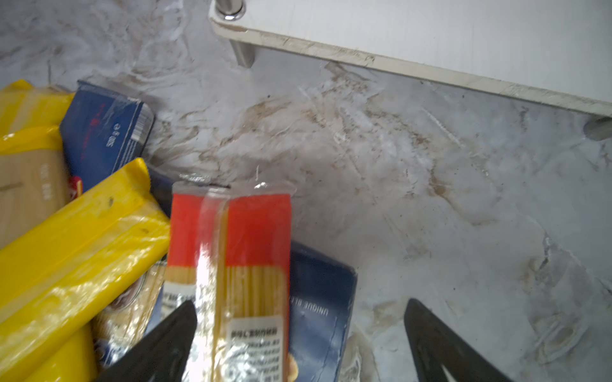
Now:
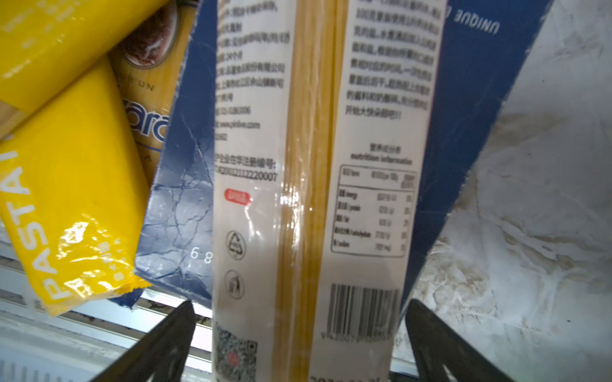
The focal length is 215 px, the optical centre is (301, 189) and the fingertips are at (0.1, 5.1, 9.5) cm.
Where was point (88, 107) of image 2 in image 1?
[65, 363]
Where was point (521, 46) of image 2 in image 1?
[343, 321]
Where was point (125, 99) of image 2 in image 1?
[96, 337]
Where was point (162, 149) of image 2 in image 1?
out of view
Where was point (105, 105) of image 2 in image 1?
[77, 358]
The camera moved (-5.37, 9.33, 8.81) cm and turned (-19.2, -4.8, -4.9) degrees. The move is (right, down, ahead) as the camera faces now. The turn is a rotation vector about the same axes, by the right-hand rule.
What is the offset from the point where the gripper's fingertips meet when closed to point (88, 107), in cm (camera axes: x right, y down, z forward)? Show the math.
Match in image 1: (65, 363)
Lens distortion: small, but non-square pixels can throw off triangulation
Depth ≈ 12.4 cm
Right of the camera ≈ -12.3 cm
Down from the camera ≈ -4.4 cm
From the fingertips = (right, down, depth) − fingertips = (-12.3, -4.4, 12.4) − (0.1, 5.1, 9.5) = (-12.4, -9.5, 2.9) cm
Would closing now pinch that exact spot? no
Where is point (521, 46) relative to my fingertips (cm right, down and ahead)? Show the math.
Match in image 1: (343, 321)
Lens distortion: small, but non-square pixels can throw off triangulation
Depth ≈ 9.1 cm
Right of the camera ≈ 9.3 cm
Down from the camera ≈ -5.7 cm
From the fingertips = (right, down, depth) − fingertips = (9.3, -5.7, 9.1) − (0.1, 5.1, 9.5) = (9.2, -10.8, -0.4) cm
Would closing now pinch that exact spot? no
